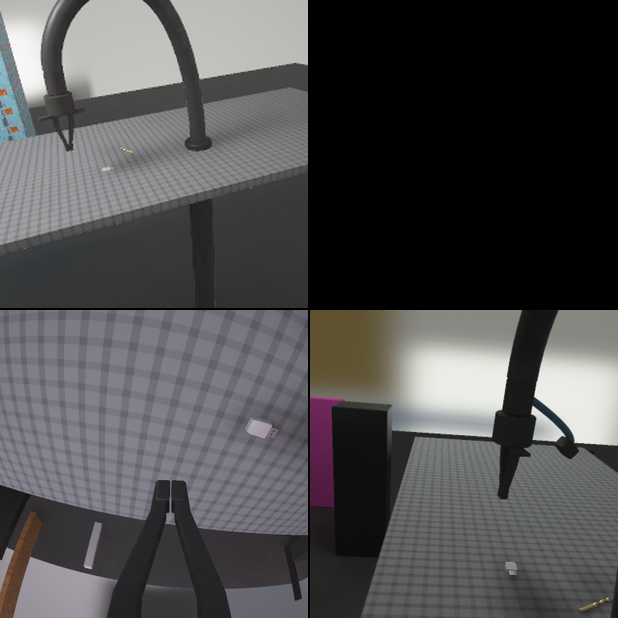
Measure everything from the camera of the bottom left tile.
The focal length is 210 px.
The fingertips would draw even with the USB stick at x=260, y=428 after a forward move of 8.5 centimetres.
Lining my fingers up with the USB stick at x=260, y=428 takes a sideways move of 9.4 centimetres to the right.
